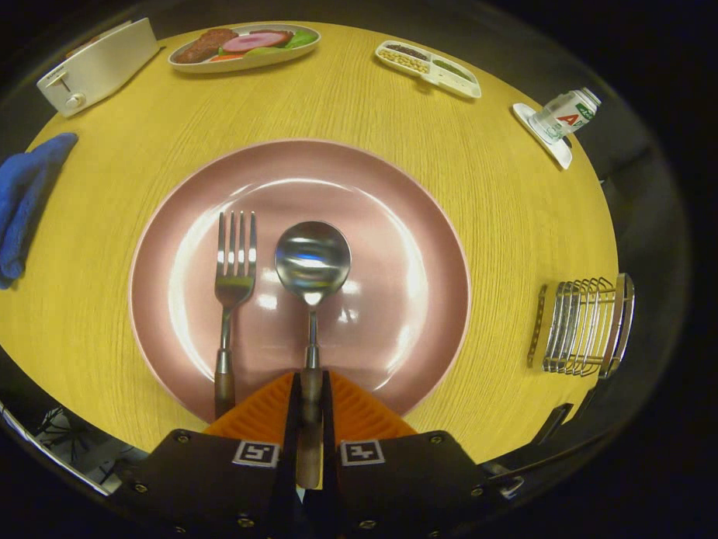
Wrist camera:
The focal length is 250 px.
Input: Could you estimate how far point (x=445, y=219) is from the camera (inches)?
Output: 5.8 in
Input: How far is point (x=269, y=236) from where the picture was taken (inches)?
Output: 5.6 in
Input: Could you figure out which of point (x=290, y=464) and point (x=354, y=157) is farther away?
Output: Point (x=354, y=157)
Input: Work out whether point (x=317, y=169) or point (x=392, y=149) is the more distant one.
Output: Point (x=392, y=149)
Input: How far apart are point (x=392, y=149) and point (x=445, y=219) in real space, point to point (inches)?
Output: 3.7 in
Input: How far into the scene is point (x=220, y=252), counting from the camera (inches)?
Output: 5.2 in
